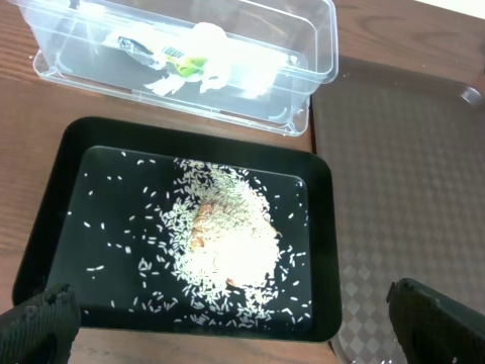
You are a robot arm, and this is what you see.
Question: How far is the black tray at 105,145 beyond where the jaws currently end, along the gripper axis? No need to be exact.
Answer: Approximately 26cm.

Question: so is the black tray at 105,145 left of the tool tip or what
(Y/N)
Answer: Y.

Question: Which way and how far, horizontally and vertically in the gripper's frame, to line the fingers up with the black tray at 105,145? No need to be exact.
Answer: Left 13cm, down 4cm.

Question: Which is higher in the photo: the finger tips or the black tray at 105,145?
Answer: The black tray at 105,145.

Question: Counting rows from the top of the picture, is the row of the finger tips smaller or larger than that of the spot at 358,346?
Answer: Smaller.

